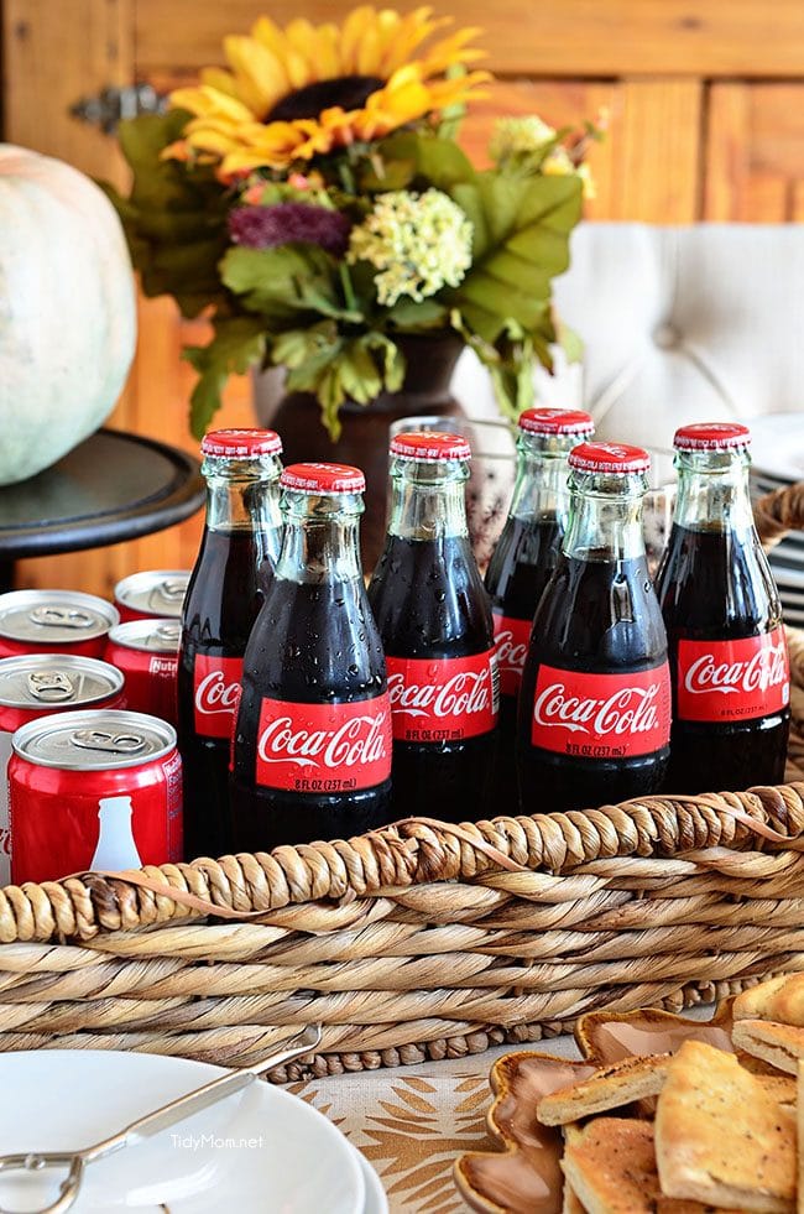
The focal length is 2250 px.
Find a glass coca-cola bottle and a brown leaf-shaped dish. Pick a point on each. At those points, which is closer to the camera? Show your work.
Glass coca-cola bottle: pixel (222, 619), depth ~ 89.3 cm
Brown leaf-shaped dish: pixel (546, 1074), depth ~ 76.9 cm
Comparison: 76.9 < 89.3
Answer: brown leaf-shaped dish
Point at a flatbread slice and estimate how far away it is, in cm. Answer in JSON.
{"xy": [605, 1090], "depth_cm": 72.1}
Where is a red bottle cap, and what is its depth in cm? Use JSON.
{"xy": [323, 479], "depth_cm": 80.7}
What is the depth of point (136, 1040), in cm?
78.9
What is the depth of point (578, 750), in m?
0.864
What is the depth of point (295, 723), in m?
0.823
